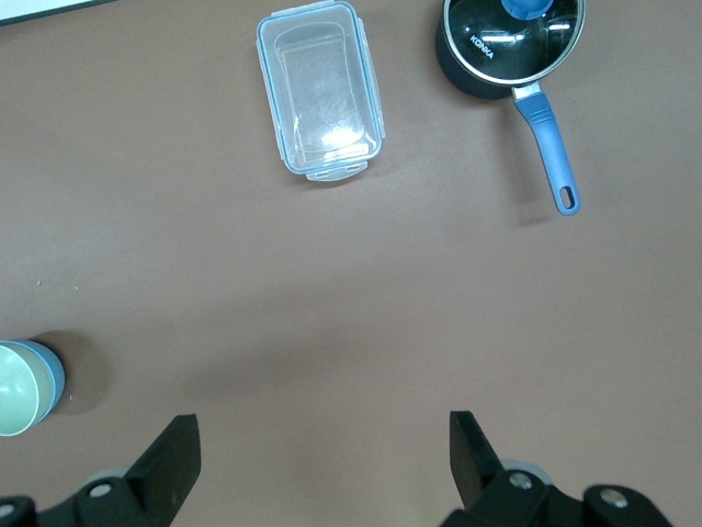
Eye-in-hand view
<question>What's the range from the camera to the spot at pixel (419, 174)? Answer in centimetres.</question>
<answer>61.3 cm</answer>
<question>Estimate the camera's range to the spot at pixel (604, 401). Answer in centimetres.</question>
<answer>63.7 cm</answer>
<question>How far does the camera sit from the green bowl at pixel (13, 388)? Answer in centimetres.</question>
<answer>61.7 cm</answer>
<question>Depth to the blue bowl at pixel (59, 378), please. Answer in centimetres.</question>
<answer>62.3 cm</answer>
